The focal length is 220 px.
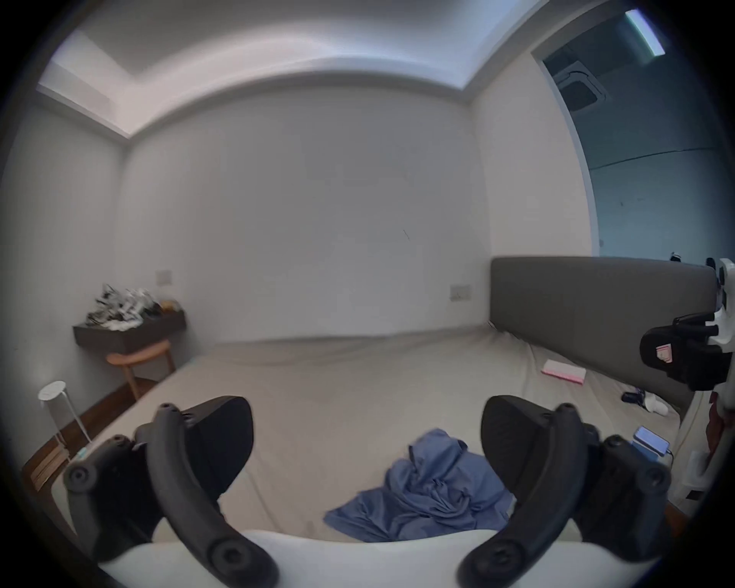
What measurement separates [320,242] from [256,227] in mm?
439

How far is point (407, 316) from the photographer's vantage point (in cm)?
143.8

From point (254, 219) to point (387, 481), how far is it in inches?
57.61

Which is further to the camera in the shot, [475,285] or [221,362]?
[475,285]

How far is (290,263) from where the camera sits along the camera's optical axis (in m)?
1.298

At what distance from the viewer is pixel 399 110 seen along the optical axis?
1.235m

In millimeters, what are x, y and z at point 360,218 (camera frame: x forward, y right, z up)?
(1318, -49, 481)

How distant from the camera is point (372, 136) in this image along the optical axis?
1245 millimetres

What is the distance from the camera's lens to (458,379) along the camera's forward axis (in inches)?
31.72

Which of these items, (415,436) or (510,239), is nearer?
(415,436)

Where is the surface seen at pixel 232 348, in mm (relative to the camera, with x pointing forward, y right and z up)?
(1186, -858, -338)

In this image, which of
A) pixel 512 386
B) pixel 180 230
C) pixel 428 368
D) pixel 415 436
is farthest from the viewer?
pixel 180 230

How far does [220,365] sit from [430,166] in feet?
5.955

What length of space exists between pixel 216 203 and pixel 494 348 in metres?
1.969

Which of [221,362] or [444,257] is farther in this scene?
[444,257]

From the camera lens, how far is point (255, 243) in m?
1.250

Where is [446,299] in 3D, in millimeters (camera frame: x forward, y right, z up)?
(1461, 548, -32)

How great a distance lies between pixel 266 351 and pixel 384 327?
2.511 feet

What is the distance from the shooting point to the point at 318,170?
1.238m

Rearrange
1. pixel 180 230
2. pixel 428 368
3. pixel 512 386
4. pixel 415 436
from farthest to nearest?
pixel 180 230 > pixel 428 368 > pixel 512 386 > pixel 415 436

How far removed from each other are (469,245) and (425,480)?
146.9cm

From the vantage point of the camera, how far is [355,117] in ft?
3.957

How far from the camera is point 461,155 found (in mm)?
1342
